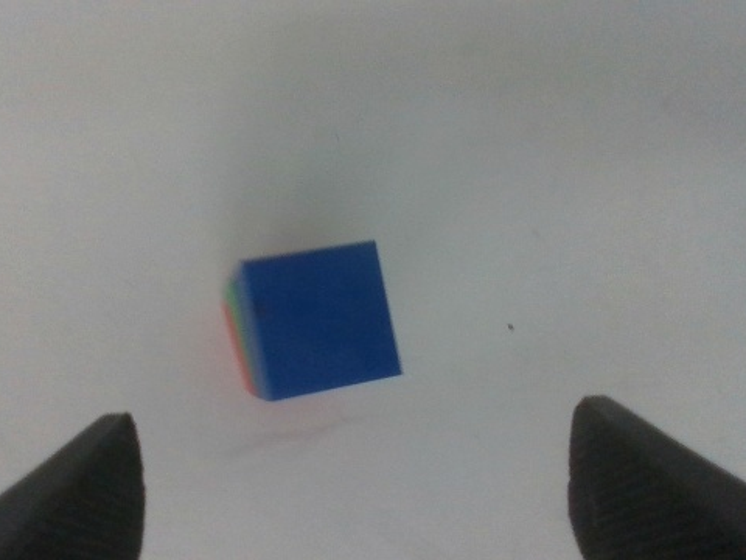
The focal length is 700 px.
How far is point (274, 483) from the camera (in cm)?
37.4
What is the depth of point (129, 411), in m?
0.36
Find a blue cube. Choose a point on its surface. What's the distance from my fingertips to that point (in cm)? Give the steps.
Where the fingertips would meet: at (363, 464), depth ≈ 11.9 cm
Blue cube: at (319, 316), depth ≈ 25.9 cm
Forward = object depth - fingertip depth = 25.9 - 11.9 = 14.0 cm
Right of the fingertips ≈ -1.1 cm
Down from the fingertips ≈ -1.8 cm
Total distance = √(forward² + right² + down²) = √(14.0² + (-1.1)² + (-1.8)²) = 14.2 cm
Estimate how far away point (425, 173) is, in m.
0.42
